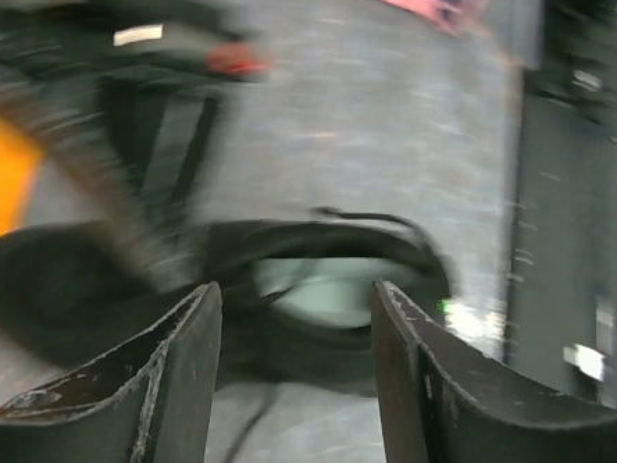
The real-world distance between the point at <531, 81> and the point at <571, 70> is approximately 3.1cm.
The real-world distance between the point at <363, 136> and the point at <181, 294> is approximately 20.1cm.
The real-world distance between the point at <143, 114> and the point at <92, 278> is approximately 13.5cm.
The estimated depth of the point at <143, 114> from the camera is 17.7cm.
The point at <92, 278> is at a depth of 28.1cm.
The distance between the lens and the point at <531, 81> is 42.3cm.
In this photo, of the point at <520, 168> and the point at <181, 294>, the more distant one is the point at <520, 168>.
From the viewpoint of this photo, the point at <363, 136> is 40.3cm away.
